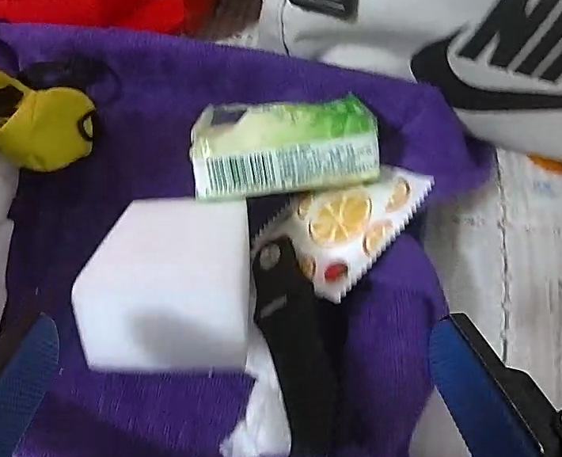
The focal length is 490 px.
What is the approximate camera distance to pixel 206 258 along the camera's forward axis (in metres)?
0.15

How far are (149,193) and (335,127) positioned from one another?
100mm

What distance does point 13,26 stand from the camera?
0.856ft

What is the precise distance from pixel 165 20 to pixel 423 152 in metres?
0.17

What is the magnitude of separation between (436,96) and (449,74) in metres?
0.01

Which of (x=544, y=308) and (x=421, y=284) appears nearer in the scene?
(x=421, y=284)

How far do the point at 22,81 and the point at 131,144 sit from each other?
89mm

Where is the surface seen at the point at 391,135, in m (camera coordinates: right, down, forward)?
(0.050, -0.041, 0.214)

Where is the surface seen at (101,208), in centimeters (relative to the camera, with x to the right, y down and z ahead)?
(-8.8, -0.9, 23.0)

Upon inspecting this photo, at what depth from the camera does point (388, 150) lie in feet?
0.69

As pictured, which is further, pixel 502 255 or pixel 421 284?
pixel 502 255

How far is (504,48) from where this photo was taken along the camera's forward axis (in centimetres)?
17.9

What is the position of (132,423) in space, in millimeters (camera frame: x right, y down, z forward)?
(-58, 79, 178)

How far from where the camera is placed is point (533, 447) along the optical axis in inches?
2.75

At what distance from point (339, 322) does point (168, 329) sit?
0.217 ft

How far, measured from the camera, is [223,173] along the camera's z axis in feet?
0.62

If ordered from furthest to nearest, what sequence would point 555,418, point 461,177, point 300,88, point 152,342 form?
point 300,88 → point 461,177 → point 152,342 → point 555,418

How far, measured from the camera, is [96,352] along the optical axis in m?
0.14

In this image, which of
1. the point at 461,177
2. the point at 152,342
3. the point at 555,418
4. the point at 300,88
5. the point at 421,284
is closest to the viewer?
the point at 555,418

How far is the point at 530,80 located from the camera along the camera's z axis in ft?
0.61

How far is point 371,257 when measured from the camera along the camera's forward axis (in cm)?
18.1

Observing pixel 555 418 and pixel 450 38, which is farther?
pixel 450 38

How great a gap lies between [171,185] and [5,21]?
17.7cm
